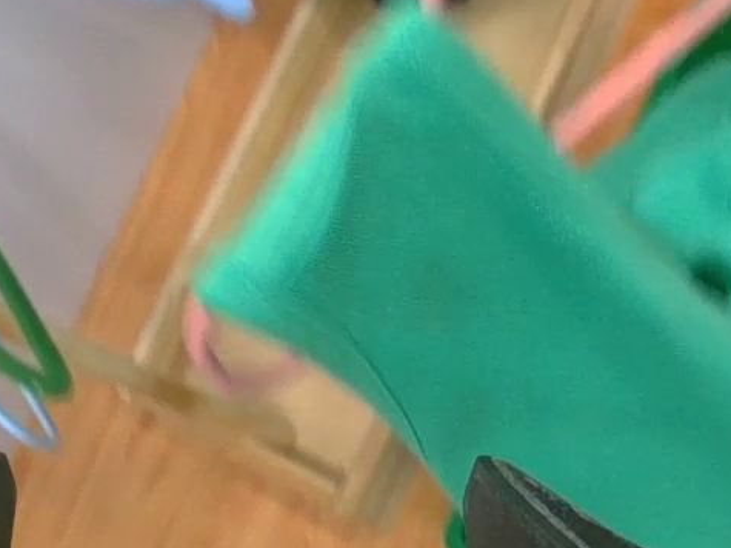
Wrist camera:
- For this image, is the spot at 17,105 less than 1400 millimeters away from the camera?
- Yes
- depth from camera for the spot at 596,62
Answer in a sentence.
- From the viewpoint of this photo, the spot at 596,62 is 704 millimeters away.
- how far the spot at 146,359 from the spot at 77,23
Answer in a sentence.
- The segment joining the spot at 146,359 and the spot at 77,23 has a length of 285 millimeters.
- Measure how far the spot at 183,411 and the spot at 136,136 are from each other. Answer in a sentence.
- As the crow flies, the spot at 183,411 to the spot at 136,136 is 357 millimeters.
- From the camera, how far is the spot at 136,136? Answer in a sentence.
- The camera is separated from the spot at 136,136 by 889 millimeters.
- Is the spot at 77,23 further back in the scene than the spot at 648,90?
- Yes
